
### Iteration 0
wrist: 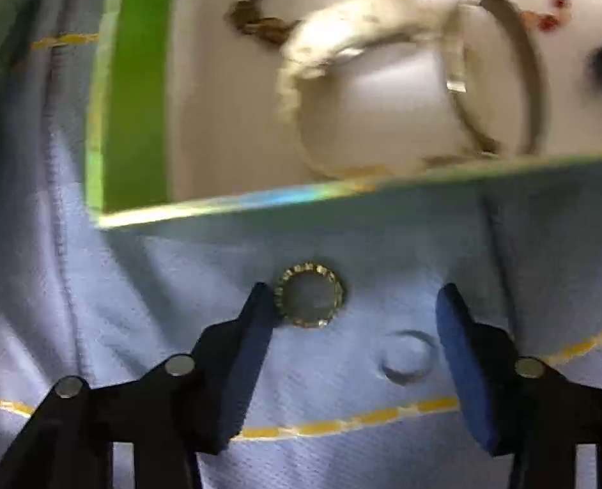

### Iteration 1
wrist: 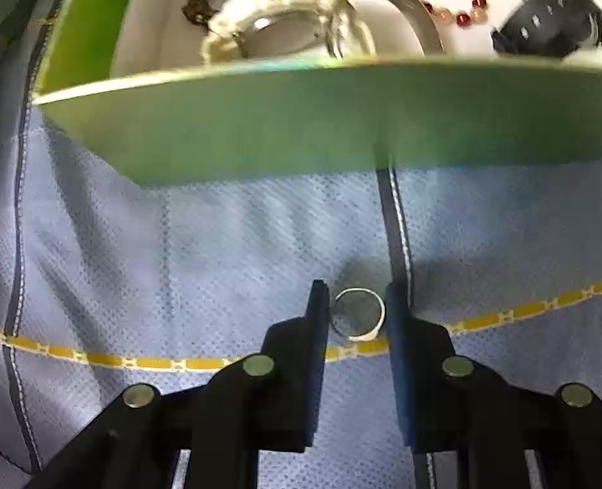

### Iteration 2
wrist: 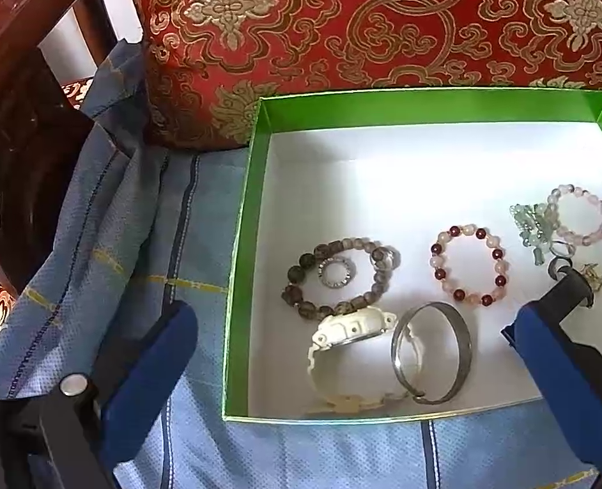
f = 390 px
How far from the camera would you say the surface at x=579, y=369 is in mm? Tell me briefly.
69 mm.
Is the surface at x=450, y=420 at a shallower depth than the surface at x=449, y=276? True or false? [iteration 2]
True
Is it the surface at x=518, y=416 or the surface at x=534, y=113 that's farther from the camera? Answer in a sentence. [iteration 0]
My answer is the surface at x=534, y=113.
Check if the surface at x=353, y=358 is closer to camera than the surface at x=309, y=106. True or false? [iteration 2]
True
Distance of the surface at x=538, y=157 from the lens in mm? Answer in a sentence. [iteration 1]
It's 105 mm away.
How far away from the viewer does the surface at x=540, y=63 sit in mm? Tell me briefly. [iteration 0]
Approximately 99 mm.
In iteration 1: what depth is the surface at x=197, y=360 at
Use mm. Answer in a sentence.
Its depth is about 106 mm.
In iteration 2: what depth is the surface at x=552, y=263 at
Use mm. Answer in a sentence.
It's about 191 mm away.
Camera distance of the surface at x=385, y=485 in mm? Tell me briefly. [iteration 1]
About 95 mm.
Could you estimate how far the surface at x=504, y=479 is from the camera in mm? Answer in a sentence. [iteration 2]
I'd say 142 mm.
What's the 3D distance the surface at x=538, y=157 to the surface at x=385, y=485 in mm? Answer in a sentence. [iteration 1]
It comes to 110 mm.
